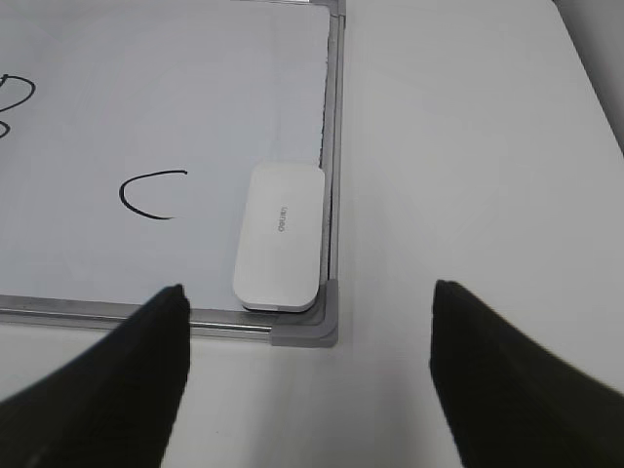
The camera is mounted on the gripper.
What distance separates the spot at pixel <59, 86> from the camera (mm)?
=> 492 mm
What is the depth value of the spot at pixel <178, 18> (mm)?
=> 571 mm
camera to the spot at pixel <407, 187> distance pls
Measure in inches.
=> 17.0 in
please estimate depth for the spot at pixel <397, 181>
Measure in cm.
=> 43.5 cm
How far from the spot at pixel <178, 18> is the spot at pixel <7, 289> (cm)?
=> 36.6 cm
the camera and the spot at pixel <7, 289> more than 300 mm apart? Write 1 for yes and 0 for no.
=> 1
